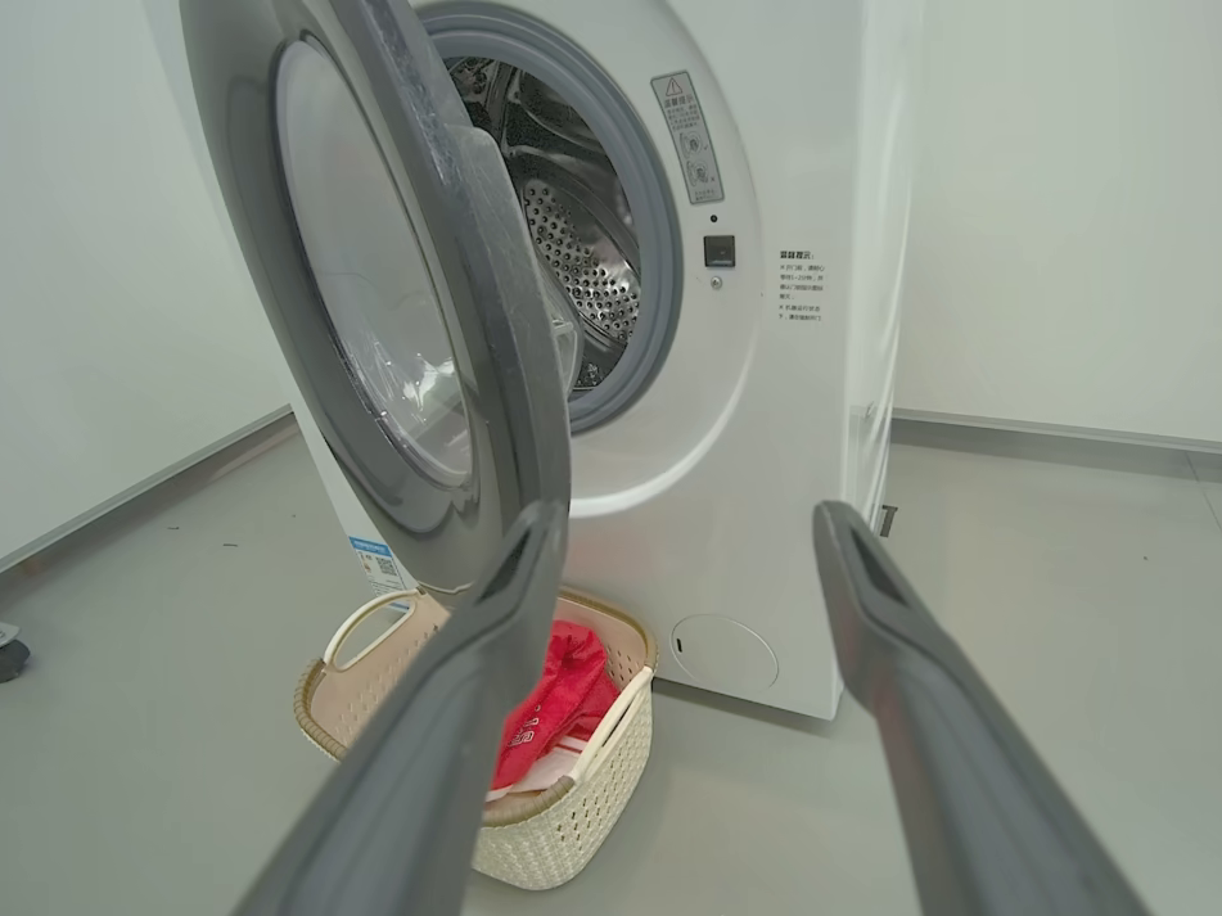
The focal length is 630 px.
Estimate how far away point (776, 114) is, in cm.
32.5
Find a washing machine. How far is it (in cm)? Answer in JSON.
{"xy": [691, 120], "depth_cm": 34.8}
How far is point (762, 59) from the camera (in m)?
0.314
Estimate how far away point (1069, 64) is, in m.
0.650
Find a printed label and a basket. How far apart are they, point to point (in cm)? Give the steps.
Printed label: at (799, 287), depth: about 36.7 cm
Basket: at (548, 826), depth: about 41.2 cm
Gap across the image: about 37.4 cm
Depth gap = 41.2 - 36.7 = 4.5 cm
Straight-line distance = sqrt(gap across the image^2 + depth gap^2) = sqrt(37.4^2 + 4.5^2) = 37.7 cm
